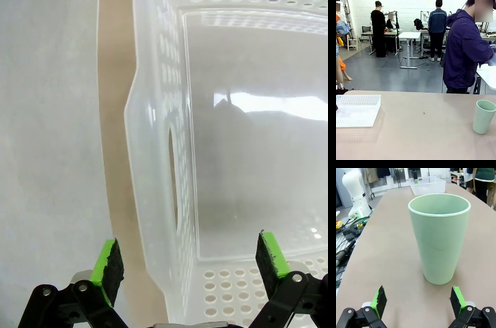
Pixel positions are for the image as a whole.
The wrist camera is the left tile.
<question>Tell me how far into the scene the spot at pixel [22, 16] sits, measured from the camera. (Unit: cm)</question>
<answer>The depth is 14.8 cm.</answer>
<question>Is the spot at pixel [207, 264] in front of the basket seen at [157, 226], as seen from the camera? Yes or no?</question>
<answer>no</answer>
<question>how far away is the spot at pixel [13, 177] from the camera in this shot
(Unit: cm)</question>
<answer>19.4 cm, roughly.</answer>
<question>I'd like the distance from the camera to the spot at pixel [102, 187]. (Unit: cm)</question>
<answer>That's 18.5 cm.</answer>
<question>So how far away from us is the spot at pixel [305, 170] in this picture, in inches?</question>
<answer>It's roughly 6.2 in from the lens.</answer>
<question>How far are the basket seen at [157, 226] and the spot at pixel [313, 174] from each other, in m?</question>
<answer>Roughly 0.128 m.</answer>
